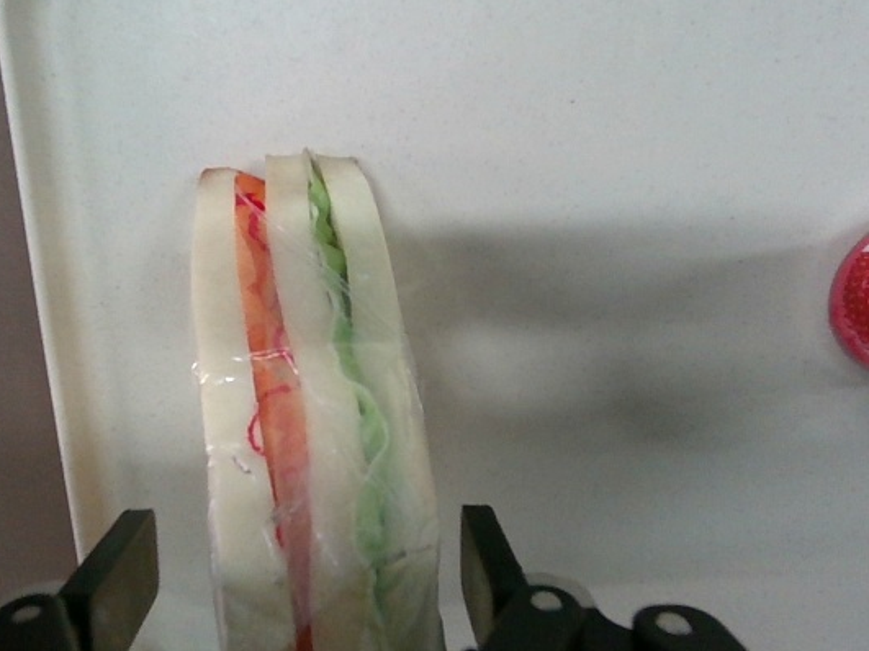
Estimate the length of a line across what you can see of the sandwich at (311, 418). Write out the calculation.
Physical span ≈ 4.7 cm
Edges: (204, 428), (420, 409)
Apparent span = sqrt((420 - 204)^2 + (428 - 409)^2) = 217 px
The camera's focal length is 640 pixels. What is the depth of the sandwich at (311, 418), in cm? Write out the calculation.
Distance from the camera = focal length * physical span / apparent span = 640 * 4.7 / 217 = 13.9 cm
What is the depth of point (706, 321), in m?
0.185
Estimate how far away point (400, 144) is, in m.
0.181
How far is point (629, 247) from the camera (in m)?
0.182
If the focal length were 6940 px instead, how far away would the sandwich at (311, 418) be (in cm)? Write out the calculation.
Distance from the camera = focal length * physical span / apparent span = 6940 * 4.7 / 217 = 150.3 cm
